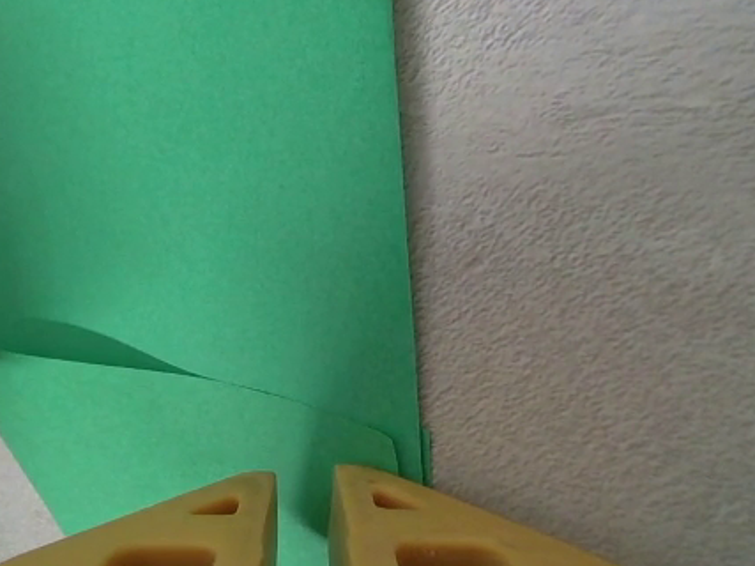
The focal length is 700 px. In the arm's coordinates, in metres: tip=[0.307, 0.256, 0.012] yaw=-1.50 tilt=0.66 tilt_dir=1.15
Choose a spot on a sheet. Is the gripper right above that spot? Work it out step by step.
Sheet: pixel (170, 94)
Going straight down, the gripper lands at: (317, 494)
Error right in the image ~ -0.023 m
Error up in the image ~ 0.054 m
Image right, in the arm's axes = (cos(yaw), sin(yaw)) = (cos(-1.50), sin(-1.50)) = (0.071, -0.997)
Image up, in the arm's axes = (-sin(yaw), cos(yaw)) = (0.997, 0.071)
Move = error right * image right + error up * image up = -0.023 * (0.071, -0.997) + 0.054 * (0.997, 0.071) = (0.052, 0.027) m
New position = tip + move = (0.307, 0.256) + (0.052, 0.027) = (0.359, 0.283) m
Length of the move = sqrt(0.052**2 + 0.027**2) = 0.059 m
Lined up (within 0.02 m)? 0.059 >= 0.02, so no
